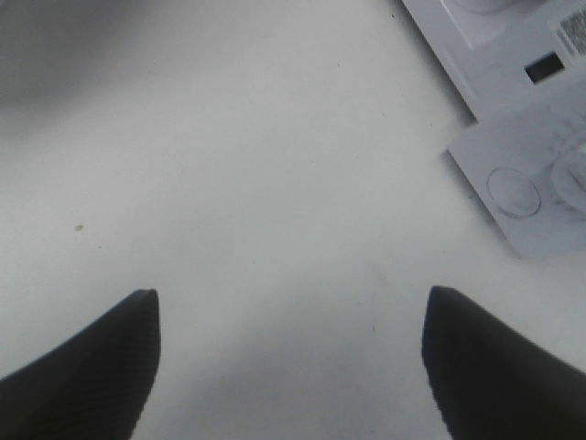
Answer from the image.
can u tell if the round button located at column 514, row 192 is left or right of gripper right
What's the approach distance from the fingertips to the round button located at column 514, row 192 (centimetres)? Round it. 17
